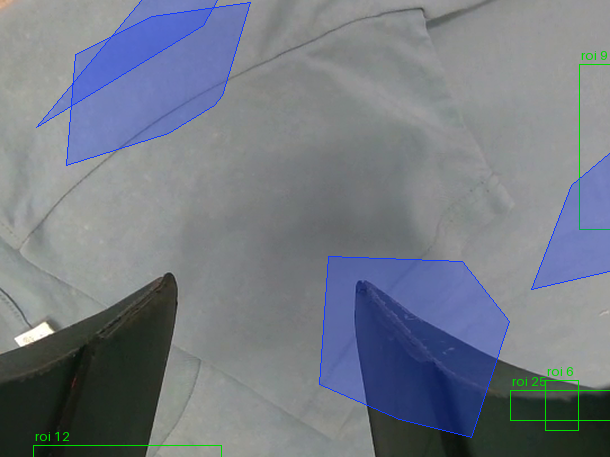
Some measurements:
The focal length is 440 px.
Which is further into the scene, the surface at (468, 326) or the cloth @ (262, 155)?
the surface at (468, 326)
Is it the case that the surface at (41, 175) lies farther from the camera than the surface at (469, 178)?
nope
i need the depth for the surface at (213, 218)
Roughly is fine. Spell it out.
twenty-three centimetres
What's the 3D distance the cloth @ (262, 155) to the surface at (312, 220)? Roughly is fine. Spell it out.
four centimetres
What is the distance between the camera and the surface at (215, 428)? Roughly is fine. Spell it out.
twenty-five centimetres
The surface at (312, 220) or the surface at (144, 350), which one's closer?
the surface at (144, 350)
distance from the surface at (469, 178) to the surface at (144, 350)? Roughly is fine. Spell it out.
twenty-one centimetres
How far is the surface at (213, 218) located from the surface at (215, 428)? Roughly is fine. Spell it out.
twelve centimetres
